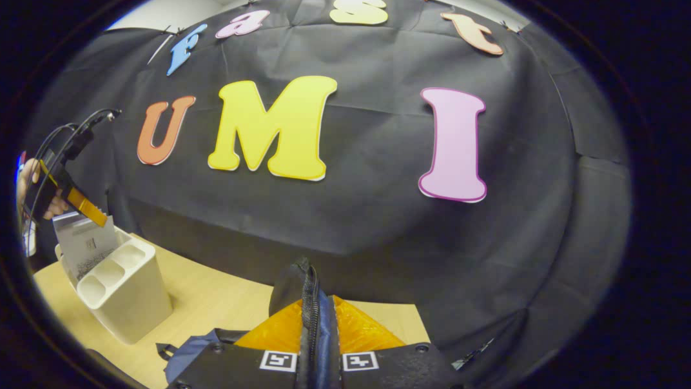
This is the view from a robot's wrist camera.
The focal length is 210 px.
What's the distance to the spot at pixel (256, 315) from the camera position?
38.4 cm
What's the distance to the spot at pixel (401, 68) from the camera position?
45.2 cm
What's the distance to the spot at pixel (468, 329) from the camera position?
45.8 cm
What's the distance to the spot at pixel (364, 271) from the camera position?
49.3 cm
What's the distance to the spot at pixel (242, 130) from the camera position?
49.9 cm
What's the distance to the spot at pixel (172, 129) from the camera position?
52.6 cm
